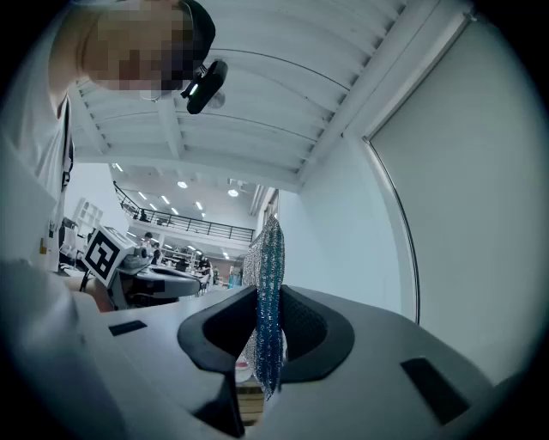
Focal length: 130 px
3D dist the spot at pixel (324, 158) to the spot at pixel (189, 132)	1.8 m.
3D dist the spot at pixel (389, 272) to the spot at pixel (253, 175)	1.8 m.
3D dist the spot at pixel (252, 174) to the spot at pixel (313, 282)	1.6 m.
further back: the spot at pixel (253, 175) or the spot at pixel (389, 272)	The spot at pixel (253, 175).
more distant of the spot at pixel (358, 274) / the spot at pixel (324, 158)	The spot at pixel (324, 158).
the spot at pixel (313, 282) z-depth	1.3 m.
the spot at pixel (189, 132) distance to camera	1.4 m.
